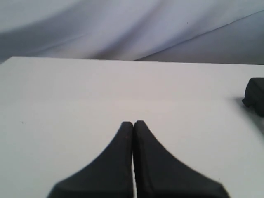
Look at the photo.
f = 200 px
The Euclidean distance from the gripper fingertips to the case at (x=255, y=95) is 40.9 centimeters.
